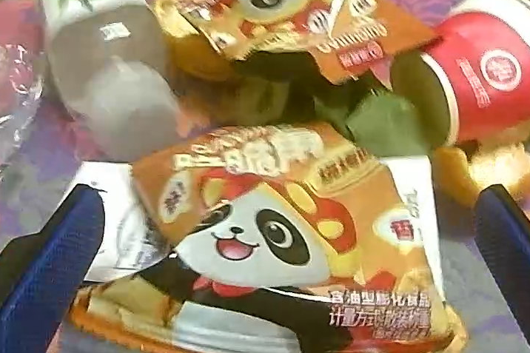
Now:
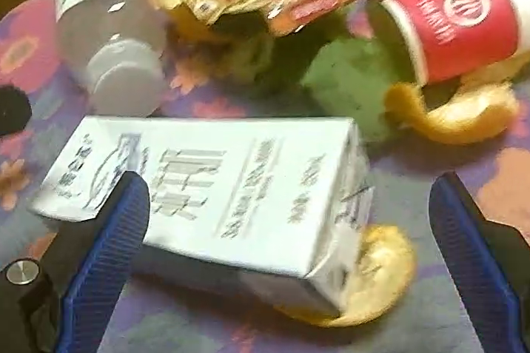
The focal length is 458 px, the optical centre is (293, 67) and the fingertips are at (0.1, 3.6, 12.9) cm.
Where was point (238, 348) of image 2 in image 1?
out of view
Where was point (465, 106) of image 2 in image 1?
[485, 168]
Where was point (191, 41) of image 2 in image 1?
[185, 76]
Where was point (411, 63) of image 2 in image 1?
[449, 123]
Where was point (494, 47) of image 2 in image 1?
[524, 112]
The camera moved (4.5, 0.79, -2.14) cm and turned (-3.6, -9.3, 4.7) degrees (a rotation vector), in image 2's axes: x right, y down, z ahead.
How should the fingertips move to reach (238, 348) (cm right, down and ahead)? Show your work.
Match in image 1: out of view, so can't triangulate
Depth by eye ≈ 14.6 cm
Right of the camera ≈ -2.0 cm
Down from the camera ≈ 10.4 cm
Offset = (right, down, depth) - fingertips = (-2.0, 10.4, 14.6) - (0.1, 3.6, 12.9) = (-2.1, 6.8, 1.7) cm
Would the fingertips close on that exact spot? no
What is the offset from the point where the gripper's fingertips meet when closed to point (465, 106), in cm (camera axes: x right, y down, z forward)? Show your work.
Match in image 1: (485, 168)
Lens distortion: too large to triangulate
Depth by eye ≈ 18.2 cm
Right of the camera ≈ 7.2 cm
Down from the camera ≈ 1.7 cm
Offset = (right, down, depth) - fingertips = (7.2, 1.7, 18.2) - (0.1, 3.6, 12.9) = (7.1, -1.9, 5.3) cm
Would the fingertips close on that exact spot? no
